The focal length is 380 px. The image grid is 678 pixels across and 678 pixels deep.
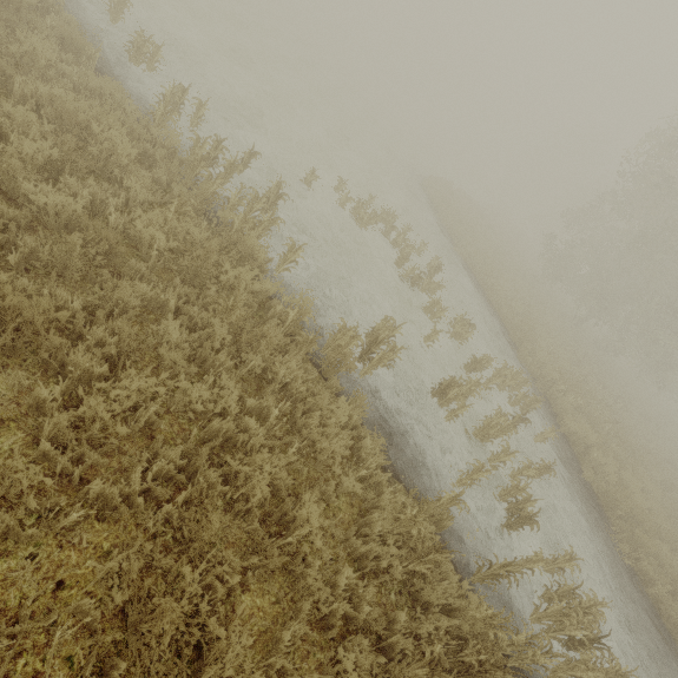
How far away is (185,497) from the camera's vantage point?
11.3 ft

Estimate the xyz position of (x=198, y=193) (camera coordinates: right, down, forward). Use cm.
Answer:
(-220, -228, 600)

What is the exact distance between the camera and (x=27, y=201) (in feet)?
14.1

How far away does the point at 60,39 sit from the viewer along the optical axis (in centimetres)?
666

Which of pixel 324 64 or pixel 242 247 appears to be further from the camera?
pixel 324 64

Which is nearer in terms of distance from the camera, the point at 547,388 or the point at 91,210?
the point at 91,210

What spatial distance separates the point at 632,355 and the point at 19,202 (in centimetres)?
3125

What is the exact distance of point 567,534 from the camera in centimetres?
839

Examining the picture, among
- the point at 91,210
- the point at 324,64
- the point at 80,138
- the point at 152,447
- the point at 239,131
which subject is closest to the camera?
the point at 152,447

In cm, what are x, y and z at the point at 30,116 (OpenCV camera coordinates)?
(-381, -275, 475)

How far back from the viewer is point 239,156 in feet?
31.0

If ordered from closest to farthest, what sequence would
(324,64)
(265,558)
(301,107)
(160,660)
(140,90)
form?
(160,660), (265,558), (140,90), (301,107), (324,64)

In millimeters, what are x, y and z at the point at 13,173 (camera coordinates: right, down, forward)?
(-3524, -1787, 4174)

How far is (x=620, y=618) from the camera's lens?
7.64m

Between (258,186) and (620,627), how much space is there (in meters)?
12.2

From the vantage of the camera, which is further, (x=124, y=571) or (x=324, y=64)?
(x=324, y=64)

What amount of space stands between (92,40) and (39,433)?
8717 millimetres

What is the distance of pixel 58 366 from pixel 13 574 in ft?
5.46

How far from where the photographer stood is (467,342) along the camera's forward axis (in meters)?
12.0

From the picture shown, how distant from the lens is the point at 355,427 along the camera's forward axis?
5.59 meters

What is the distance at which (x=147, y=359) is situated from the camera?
425 centimetres

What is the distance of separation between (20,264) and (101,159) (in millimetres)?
2260
